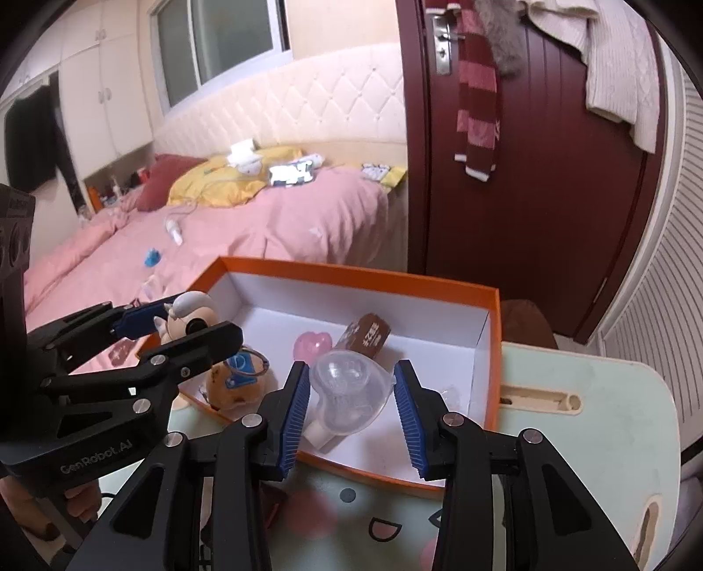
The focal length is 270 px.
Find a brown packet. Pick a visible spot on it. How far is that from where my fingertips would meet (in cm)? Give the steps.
Where the fingertips would meet: pixel (353, 374), depth ≈ 12.9 cm
Brown packet: pixel (364, 336), depth ≈ 18.7 cm
Forward = object depth - fingertip depth = 18.7 - 12.9 = 5.8 cm
Right of the fingertips ≈ 0.8 cm
Down from the fingertips ≈ -1.1 cm
Total distance = √(forward² + right² + down²) = √(5.8² + 0.8² + (-1.1)²) = 6.0 cm
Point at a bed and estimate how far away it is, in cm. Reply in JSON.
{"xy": [272, 228], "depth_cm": 57.3}
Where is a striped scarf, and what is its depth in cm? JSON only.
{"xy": [476, 101], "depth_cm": 46.6}
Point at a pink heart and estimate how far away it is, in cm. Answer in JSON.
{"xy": [312, 344], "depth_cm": 20.7}
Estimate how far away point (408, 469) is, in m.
0.149
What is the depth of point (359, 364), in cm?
12.2
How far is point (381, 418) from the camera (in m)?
0.177
